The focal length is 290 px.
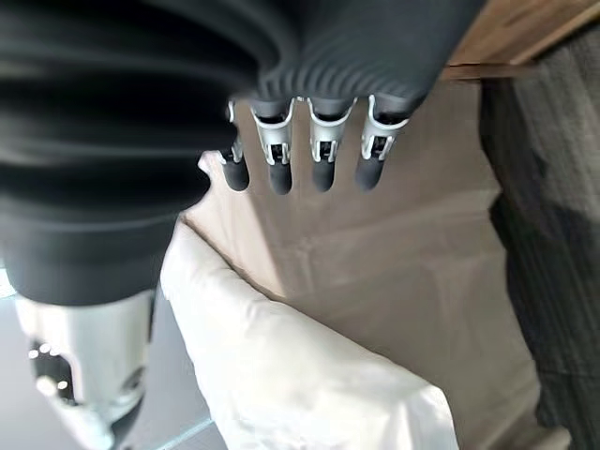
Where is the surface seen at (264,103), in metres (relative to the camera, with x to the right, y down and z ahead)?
(-0.008, -0.054, 0.119)

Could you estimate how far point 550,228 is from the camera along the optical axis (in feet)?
1.888

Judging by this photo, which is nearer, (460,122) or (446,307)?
(446,307)

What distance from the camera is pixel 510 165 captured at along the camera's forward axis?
59.9 cm

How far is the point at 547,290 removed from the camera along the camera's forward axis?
59.9 cm

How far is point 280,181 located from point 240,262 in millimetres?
263

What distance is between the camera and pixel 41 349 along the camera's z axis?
0.061 meters

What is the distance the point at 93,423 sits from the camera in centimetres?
6.9

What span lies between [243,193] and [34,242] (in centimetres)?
33.6

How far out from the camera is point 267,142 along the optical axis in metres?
0.155

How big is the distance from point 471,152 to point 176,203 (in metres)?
0.562

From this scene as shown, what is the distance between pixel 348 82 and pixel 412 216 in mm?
397

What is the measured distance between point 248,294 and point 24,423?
1.279 m

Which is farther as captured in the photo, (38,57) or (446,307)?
(446,307)

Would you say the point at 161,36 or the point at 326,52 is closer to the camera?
the point at 161,36

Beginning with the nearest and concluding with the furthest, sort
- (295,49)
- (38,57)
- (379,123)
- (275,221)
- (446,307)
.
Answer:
(38,57)
(295,49)
(379,123)
(275,221)
(446,307)

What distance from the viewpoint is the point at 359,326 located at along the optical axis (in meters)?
0.386

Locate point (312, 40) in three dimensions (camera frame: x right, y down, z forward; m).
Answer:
(0.006, -0.042, 0.063)

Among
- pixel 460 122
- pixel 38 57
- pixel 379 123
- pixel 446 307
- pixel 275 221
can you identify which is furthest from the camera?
pixel 460 122

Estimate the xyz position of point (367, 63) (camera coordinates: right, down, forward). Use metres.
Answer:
(0.020, -0.043, 0.072)

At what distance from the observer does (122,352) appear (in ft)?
0.221

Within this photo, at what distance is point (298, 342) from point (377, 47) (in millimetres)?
309

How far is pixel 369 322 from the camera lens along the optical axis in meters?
0.392
